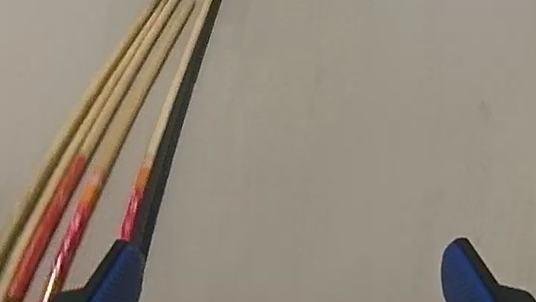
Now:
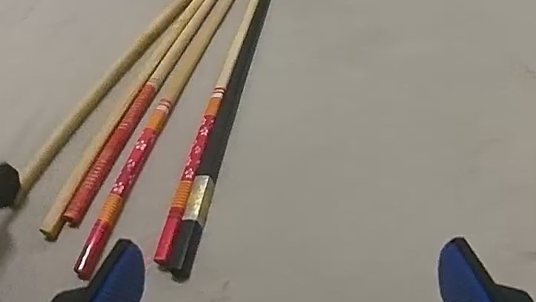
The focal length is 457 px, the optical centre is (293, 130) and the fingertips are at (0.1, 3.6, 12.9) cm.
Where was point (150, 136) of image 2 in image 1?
[83, 214]
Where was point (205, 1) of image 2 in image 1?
[138, 52]
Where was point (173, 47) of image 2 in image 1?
[105, 109]
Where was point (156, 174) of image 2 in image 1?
[92, 249]
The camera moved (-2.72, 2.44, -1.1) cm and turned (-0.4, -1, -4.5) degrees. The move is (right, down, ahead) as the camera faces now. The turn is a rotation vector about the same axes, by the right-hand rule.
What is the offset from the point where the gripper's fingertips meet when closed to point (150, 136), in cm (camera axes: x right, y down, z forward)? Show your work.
Match in image 1: (83, 214)
Lens distortion: too large to triangulate
Depth ≈ 19.1 cm
Right of the camera ≈ -6.2 cm
Down from the camera ≈ 0.3 cm
From the fingertips = (right, down, depth) - fingertips = (-6.2, 0.3, 19.1) - (0.1, 3.6, 12.9) = (-6.3, -3.3, 6.2) cm
Between the fingers? no
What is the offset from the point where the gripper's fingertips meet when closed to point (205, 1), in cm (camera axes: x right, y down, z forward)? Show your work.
Match in image 1: (138, 52)
Lens distortion: small
Corrected for the turn = (138, 52) rotated by (0.4, 1, 4.5) degrees = (153, 38)
Shift in x = 153 - 205 = -52 px
Pixels from centre = 153 - 293 = -140 px
Depth = (focal length * move right - pixels from centre * move ahead) / shift = (457 * (-2.72) - (-140) * (-1.1)) / (-52) = (-1243.04 - 154) / (-52) = -1397.04 / (-52) = 26.9 cm
Right of the camera ≈ -5.3 cm
Down from the camera ≈ -8.0 cm
From the fingertips = (right, down, depth) - fingertips = (-5.3, -8.0, 26.9) - (0.1, 3.6, 12.9) = (-5.4, -11.6, 14.0) cm
Between the fingers? no
